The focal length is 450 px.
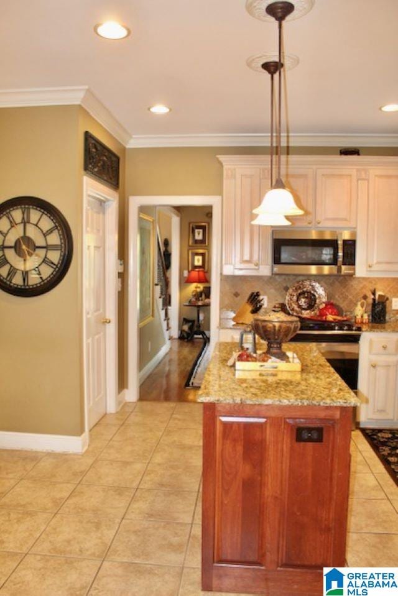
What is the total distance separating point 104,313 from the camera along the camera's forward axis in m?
4.30

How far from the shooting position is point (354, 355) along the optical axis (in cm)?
406

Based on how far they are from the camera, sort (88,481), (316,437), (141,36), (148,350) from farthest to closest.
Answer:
(148,350)
(88,481)
(141,36)
(316,437)

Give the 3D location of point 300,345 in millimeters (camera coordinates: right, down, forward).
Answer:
(710, 332, 3176)

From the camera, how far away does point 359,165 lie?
13.9 ft

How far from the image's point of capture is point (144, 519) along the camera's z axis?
8.74 ft

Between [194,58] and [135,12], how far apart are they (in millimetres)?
590

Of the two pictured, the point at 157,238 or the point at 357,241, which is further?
the point at 157,238

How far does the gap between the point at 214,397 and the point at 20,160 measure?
8.29 ft

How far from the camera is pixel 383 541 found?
8.11 feet

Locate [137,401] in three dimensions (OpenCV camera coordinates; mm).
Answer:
(-659, 1100, 4812)

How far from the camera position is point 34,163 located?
11.1 ft

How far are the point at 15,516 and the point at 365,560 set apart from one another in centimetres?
197

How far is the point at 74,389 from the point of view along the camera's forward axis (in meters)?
3.47

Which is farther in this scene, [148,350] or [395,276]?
[148,350]

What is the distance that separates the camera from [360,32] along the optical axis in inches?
95.8

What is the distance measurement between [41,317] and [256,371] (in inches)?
75.1

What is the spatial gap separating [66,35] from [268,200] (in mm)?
1462

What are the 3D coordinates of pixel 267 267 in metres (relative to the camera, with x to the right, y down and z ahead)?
(0.66, -0.29, 4.35)

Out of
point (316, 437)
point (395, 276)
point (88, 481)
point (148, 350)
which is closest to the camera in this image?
point (316, 437)

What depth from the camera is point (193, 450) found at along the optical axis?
3.60 m

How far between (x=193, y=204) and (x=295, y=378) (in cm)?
281
